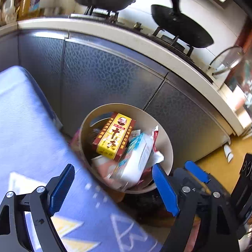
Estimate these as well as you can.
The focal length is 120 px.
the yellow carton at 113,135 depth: 9.4 inches
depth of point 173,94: 13.8 inches
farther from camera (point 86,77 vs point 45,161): Point 86,77
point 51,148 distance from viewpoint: 5.1 inches
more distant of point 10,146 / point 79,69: Point 79,69
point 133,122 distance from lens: 11.5 inches
